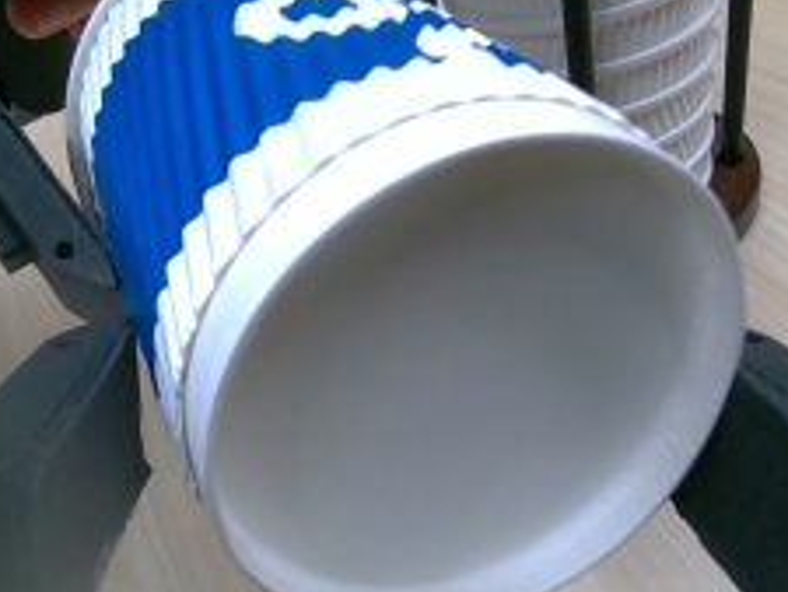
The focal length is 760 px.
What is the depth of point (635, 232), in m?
0.067
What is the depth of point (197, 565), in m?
0.223
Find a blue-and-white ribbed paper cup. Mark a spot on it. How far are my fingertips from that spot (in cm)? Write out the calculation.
Where the fingertips would meet: at (391, 362), depth: about 11.2 cm
Blue-and-white ribbed paper cup: at (429, 264), depth: about 6.3 cm
Forward = object depth - fingertip depth = 6.3 - 11.2 = -4.9 cm
Right of the fingertips: about -0.1 cm
Down from the fingertips: about -1.1 cm
Total distance = sqrt(forward^2 + right^2 + down^2) = sqrt((-4.9)^2 + (-0.1)^2 + (-1.1)^2) = 5.0 cm
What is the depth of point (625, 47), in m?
0.204
